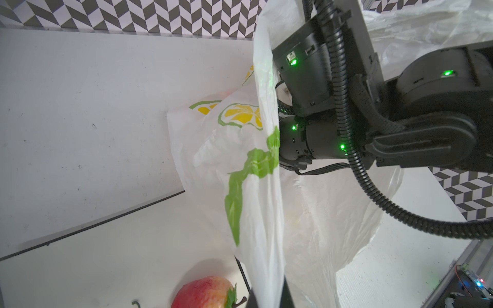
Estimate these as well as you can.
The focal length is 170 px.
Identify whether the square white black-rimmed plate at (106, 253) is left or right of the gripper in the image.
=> left
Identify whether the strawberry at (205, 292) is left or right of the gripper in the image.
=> left
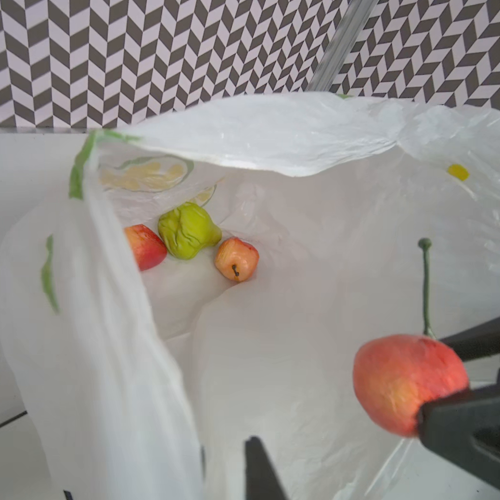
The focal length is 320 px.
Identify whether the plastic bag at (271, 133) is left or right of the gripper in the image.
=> right
